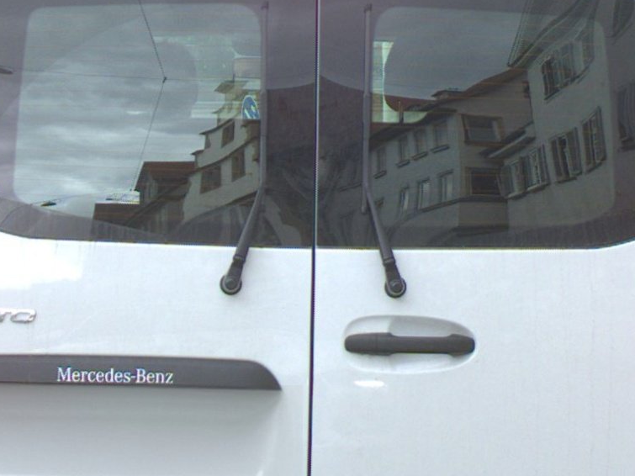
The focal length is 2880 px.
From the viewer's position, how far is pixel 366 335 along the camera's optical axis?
17.9 ft

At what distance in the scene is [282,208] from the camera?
5.40 meters

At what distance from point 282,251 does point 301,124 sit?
245mm

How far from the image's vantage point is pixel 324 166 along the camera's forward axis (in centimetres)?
542

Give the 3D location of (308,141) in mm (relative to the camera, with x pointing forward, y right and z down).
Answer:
(5428, -18, -180)

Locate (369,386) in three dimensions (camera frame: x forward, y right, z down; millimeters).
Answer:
(5436, 97, 278)

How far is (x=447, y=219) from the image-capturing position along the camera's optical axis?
550 cm

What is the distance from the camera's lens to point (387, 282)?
5.44 m

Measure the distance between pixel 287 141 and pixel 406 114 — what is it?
24 cm

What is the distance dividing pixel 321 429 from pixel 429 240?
0.41 m

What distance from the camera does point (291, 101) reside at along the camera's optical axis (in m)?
5.51

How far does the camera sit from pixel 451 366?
17.8 ft

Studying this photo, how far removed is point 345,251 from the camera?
5.46 metres

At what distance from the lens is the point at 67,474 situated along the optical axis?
5426mm

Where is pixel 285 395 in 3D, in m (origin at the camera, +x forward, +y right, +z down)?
(5.42, -0.06, 0.29)

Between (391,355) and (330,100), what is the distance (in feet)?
1.61

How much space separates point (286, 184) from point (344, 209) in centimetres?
12
